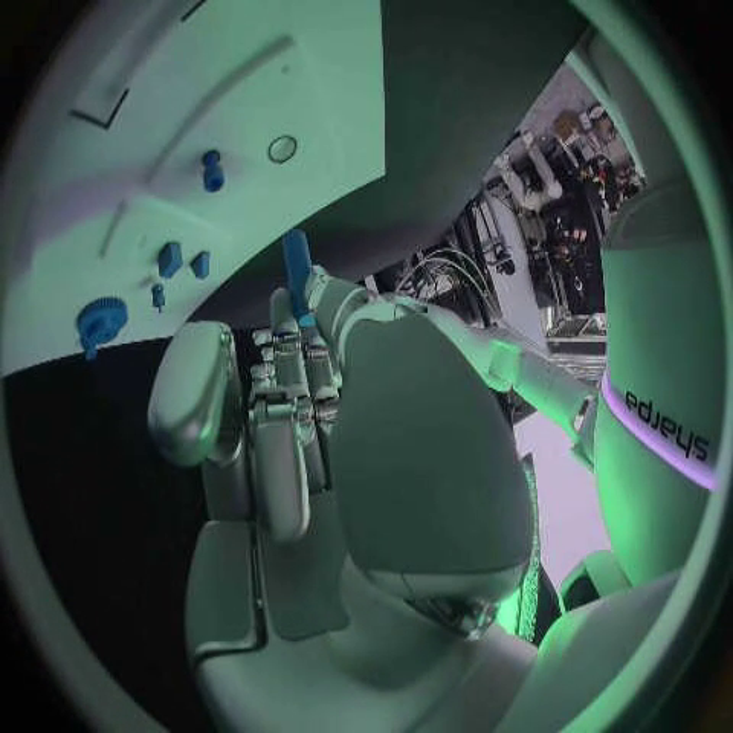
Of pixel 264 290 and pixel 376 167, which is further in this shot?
pixel 264 290

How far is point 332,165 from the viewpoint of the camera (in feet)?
0.507

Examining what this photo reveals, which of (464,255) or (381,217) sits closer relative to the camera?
(381,217)

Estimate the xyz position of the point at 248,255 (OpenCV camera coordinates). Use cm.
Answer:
(-14.3, -11.0, 22.0)

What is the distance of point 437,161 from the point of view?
20.7 cm

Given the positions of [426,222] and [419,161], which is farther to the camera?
[426,222]

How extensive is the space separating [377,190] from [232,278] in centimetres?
22.4

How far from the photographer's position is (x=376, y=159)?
17.2 centimetres

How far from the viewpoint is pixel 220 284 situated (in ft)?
0.786

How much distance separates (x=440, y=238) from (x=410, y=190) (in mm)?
385

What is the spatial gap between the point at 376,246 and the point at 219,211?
0.350 metres

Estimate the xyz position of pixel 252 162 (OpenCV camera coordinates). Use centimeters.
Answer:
(-7.8, -11.6, 10.7)

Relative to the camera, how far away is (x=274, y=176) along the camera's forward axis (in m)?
0.130

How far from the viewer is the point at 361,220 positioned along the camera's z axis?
0.950 feet

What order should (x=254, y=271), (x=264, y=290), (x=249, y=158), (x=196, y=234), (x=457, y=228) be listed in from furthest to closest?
(x=457, y=228), (x=264, y=290), (x=254, y=271), (x=196, y=234), (x=249, y=158)

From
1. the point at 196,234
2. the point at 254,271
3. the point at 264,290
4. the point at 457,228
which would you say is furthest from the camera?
the point at 457,228

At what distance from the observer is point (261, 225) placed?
7.18 inches

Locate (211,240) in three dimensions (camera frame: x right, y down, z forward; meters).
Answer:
(-0.145, -0.096, 0.151)

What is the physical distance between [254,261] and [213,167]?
17.8cm

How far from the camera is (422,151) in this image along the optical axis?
183 mm

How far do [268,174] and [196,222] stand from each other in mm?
68

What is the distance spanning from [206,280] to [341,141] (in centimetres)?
20.3

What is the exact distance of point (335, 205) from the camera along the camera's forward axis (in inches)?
8.78
